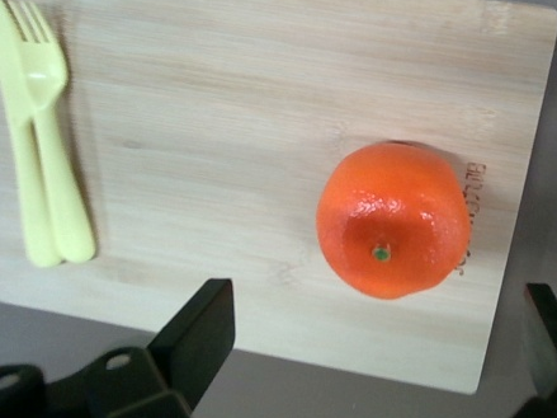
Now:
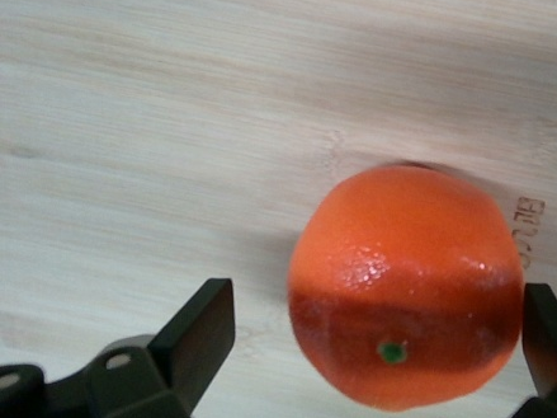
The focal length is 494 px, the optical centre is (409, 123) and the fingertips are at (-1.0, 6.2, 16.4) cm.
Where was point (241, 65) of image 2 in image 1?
[277, 80]
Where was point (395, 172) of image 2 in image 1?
[380, 147]
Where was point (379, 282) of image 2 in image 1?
[368, 213]
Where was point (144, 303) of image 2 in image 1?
[214, 247]
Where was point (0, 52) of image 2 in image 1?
[119, 78]
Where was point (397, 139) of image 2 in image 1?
[383, 125]
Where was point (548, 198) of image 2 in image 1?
[488, 162]
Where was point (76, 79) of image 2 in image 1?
[168, 94]
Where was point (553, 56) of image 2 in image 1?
[483, 66]
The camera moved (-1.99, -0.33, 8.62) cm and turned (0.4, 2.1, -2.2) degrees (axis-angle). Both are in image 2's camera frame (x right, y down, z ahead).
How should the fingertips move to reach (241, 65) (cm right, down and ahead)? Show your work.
Match in image 1: (277, 80)
Lens distortion: small
Without the rotation = (277, 80) rotated by (-0.4, -2.1, 2.2) degrees = (259, 78)
Shift in x = 259 - 241 = 18 px
Pixels from centre = 259 - 409 = -150 px
Depth = (focal length × move right - pixels from centre × move ahead) / shift = (494 × (-1.99) - (-150) × 8.62) / 18 = (-983.06 - (-1293)) / 18 = 309.94 / 18 = 17.2 cm
Right of the camera = (x - centre x) × depth / focal length = (241 - 409) × 17.2 / 494 = -5.8 cm
Down from the camera = (y - centre y) × depth / focal length = (65 - 123) × 17.2 / 494 = -2.0 cm
From the fingertips = (right, down, depth) - fingertips = (-5.8, -2.0, 17.2) - (-1.0, 6.2, 16.4) = (-4.8, -8.2, 0.8) cm
Between the fingers? no
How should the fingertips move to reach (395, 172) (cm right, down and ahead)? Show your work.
Match in image 1: (380, 147)
Lens distortion: small
Without the rotation = (380, 147) rotated by (-0.4, -2.1, 2.2) degrees = (361, 149)
Shift in x = 361 - 395 = -34 px
Pixels from centre = 361 - 409 = -48 px
Depth = (focal length × move right - pixels from centre × move ahead) / shift = (494 × (-1.99) - (-48) × 8.62) / (-34) = (-983.06 - (-413.76)) / (-34) = -569.3 / (-34) = 16.7 cm
Right of the camera = (x - centre x) × depth / focal length = (395 - 409) × 16.7 / 494 = -0.5 cm
Down from the camera = (y - centre y) × depth / focal length = (172 - 123) × 16.7 / 494 = 1.7 cm
From the fingertips = (right, down, depth) - fingertips = (-0.5, 1.7, 16.7) - (-1.0, 6.2, 16.4) = (0.5, -4.5, 0.3) cm
Between the fingers? no
